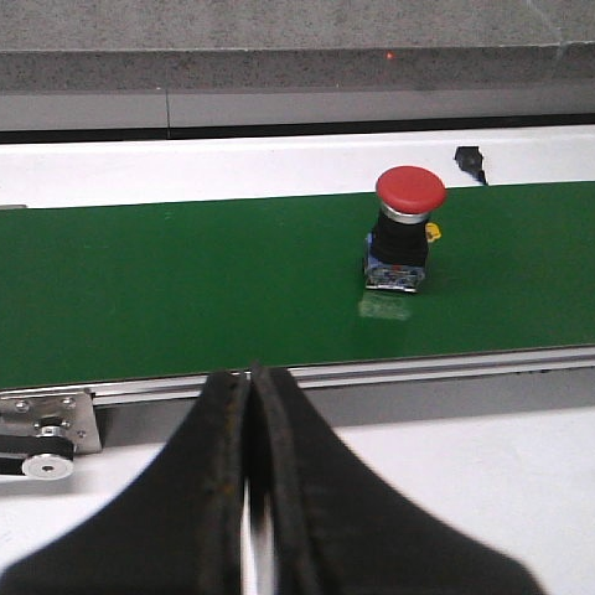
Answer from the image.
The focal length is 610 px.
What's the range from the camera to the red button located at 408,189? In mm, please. About 338 mm.
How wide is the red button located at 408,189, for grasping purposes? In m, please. About 0.04 m.
